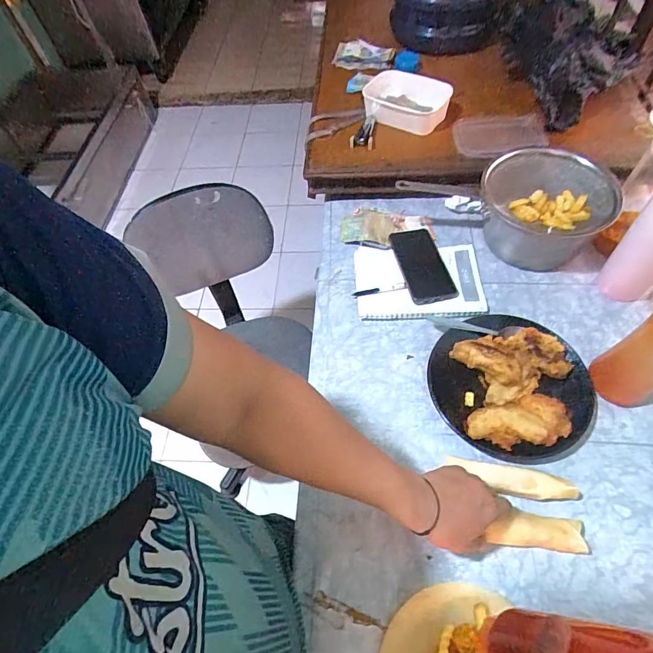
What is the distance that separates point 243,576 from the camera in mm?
307

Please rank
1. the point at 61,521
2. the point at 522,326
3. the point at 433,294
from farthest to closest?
1. the point at 433,294
2. the point at 522,326
3. the point at 61,521

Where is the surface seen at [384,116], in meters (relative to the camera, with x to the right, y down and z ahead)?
(0.112, -0.404, 0.798)

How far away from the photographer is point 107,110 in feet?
7.47

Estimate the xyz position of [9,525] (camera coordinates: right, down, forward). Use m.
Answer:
(-0.113, 0.071, 0.148)

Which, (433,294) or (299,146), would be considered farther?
(299,146)

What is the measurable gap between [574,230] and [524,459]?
380 millimetres

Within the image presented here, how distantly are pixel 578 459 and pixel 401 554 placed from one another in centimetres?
26.7

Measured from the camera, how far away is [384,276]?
718mm

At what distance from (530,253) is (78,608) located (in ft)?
2.43

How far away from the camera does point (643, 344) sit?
1.624ft

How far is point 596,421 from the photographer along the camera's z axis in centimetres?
57.1

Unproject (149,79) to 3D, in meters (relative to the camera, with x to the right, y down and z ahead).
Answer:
(-0.946, -1.321, 2.218)

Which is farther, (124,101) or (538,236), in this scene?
(124,101)

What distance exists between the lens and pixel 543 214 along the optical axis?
2.305ft

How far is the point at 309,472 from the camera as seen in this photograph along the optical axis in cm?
37.8

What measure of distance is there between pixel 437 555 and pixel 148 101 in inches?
104.44

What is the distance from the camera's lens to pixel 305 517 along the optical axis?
1.746 ft

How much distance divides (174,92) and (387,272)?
2.17 meters

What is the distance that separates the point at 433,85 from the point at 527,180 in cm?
26.7

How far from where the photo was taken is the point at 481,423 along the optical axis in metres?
0.55

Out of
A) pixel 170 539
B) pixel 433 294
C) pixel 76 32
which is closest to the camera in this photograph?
pixel 170 539

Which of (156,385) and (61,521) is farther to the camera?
(156,385)
